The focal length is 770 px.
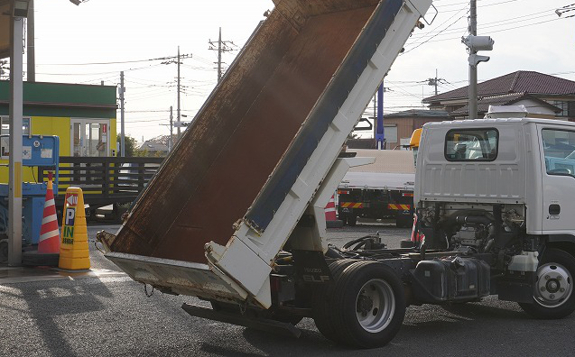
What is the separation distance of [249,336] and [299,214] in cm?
174

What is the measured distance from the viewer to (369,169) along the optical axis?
20875 mm

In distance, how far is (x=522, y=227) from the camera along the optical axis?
27.6ft

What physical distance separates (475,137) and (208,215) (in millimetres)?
3394

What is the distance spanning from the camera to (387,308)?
6.99 m

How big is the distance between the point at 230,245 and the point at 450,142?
13.5 feet

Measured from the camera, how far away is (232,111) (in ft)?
25.1

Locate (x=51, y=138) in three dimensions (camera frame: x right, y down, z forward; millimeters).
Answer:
(-4171, -711, 13695)

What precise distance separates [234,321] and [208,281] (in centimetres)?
87

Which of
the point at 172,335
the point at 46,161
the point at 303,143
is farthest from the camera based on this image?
the point at 46,161

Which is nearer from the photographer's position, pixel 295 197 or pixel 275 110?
pixel 295 197

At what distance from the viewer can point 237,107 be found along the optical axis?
7.70 meters

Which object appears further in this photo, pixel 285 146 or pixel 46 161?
pixel 46 161

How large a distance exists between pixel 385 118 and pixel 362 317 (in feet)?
191

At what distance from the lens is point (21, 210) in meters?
11.9

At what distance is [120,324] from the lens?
7859 mm

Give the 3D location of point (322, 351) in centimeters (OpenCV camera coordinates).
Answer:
(31, 152, 682)

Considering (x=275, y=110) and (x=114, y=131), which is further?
(x=114, y=131)

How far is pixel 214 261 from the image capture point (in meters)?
5.78

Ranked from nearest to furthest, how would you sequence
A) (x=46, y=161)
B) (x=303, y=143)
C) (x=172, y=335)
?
(x=303, y=143) < (x=172, y=335) < (x=46, y=161)

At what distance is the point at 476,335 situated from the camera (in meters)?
7.63

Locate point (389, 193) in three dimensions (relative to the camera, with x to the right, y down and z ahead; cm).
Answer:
(272, 40, 2062)

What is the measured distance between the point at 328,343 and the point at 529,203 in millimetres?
2814
